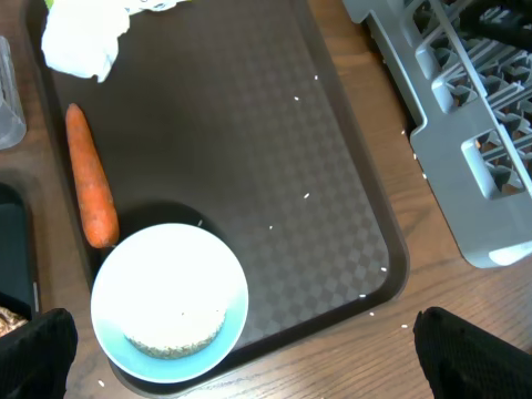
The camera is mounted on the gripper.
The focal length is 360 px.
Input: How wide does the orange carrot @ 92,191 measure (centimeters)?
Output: 2.5
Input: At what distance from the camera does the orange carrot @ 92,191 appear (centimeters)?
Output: 30.5
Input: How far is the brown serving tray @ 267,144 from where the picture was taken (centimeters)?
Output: 37.8
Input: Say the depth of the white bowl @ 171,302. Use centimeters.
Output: 30.9
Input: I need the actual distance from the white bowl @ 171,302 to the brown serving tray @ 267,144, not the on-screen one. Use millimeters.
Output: 183
